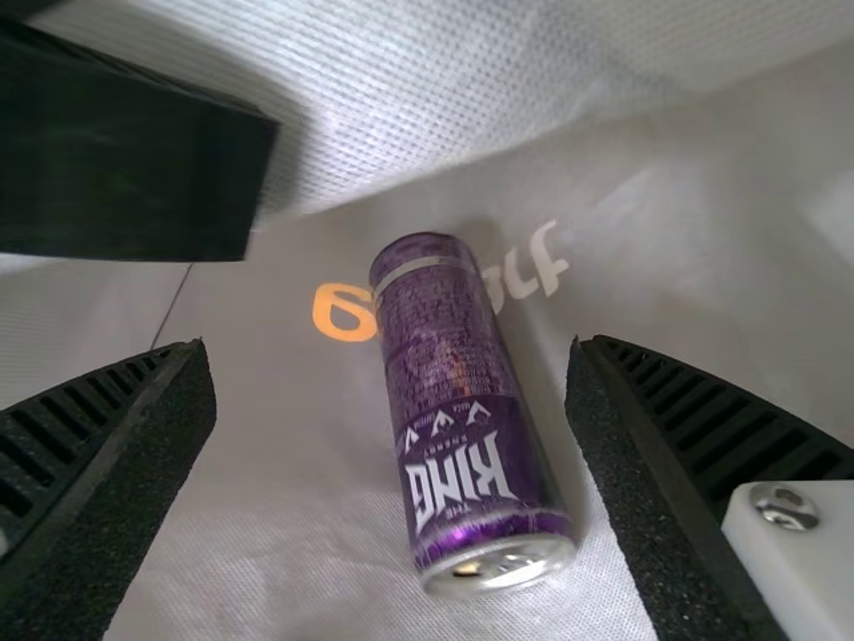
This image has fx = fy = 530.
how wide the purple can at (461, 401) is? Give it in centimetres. 5.0 cm
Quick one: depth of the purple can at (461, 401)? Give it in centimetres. 18.3 cm
